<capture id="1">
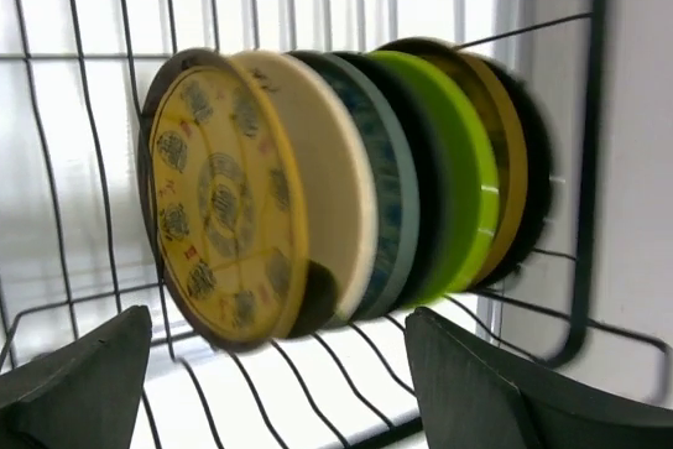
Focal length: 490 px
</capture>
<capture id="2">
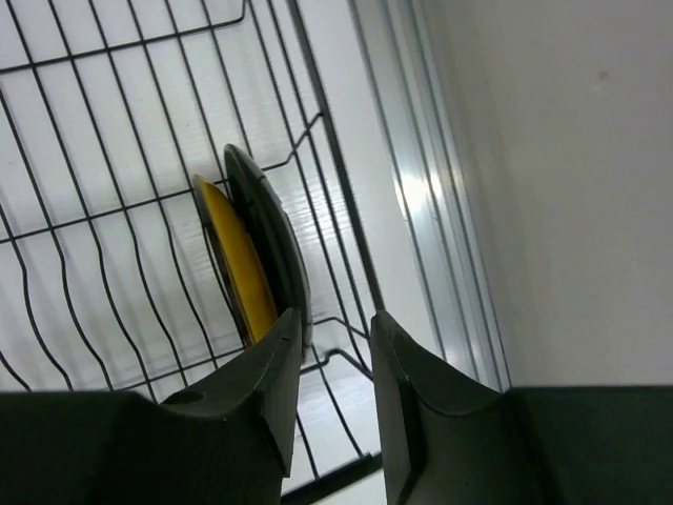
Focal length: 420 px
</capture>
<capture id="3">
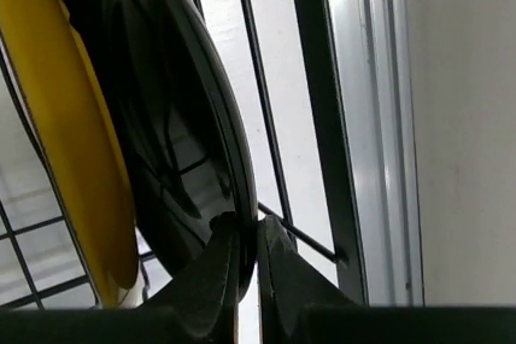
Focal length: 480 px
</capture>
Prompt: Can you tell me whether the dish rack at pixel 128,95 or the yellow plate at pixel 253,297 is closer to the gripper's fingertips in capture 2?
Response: the yellow plate

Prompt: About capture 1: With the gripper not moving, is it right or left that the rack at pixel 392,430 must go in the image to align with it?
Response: left

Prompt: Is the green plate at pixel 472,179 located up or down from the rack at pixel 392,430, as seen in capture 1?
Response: up

